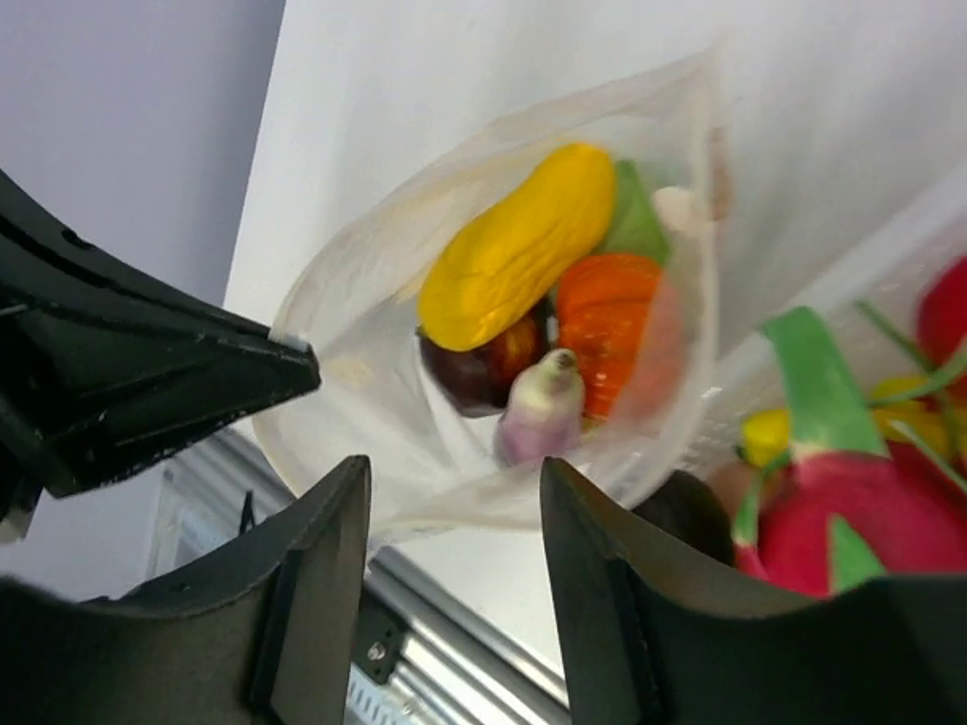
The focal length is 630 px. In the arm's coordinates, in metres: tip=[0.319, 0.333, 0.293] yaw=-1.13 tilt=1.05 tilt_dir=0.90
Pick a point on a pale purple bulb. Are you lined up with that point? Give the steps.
Pale purple bulb: at (540, 408)
Going straight down, the gripper lands at: (704, 435)
Offset right in the image ≈ -0.037 m
Offset up in the image ≈ 0.014 m
Image right, in the arm's axes = (cos(yaw), sin(yaw)) = (cos(-1.13), sin(-1.13)) = (0.427, -0.904)
Image up, in the arm's axes = (-sin(yaw), cos(yaw)) = (0.904, 0.427)
Move = offset right × image right + offset up × image up = -0.037 × (0.427, -0.904) + 0.014 × (0.904, 0.427) = (-0.003, 0.039) m
New position = tip + move = (0.319, 0.333) + (-0.003, 0.039) = (0.316, 0.372) m
Distance to move = √((-0.003)² + 0.039²) = 0.039 m
Lined up (within 0.02 m)? 0.039 ≥ 0.02, so no
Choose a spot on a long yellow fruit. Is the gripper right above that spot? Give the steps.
Long yellow fruit: at (516, 244)
Going straight down, the gripper lands at: (704, 435)
Offset right in the image ≈ -0.062 m
Offset up in the image ≈ 0.089 m
Image right, in the arm's axes = (cos(yaw), sin(yaw)) = (cos(-1.13), sin(-1.13)) = (0.427, -0.904)
Image up, in the arm's axes = (-sin(yaw), cos(yaw)) = (0.904, 0.427)
Move = offset right × image right + offset up × image up = -0.062 × (0.427, -0.904) + 0.089 × (0.904, 0.427) = (0.054, 0.094) m
New position = tip + move = (0.319, 0.333) + (0.054, 0.094) = (0.373, 0.427) m
Distance to move = √(0.054² + 0.094²) = 0.108 m
Lined up (within 0.02 m)? 0.108 ≥ 0.02, so no
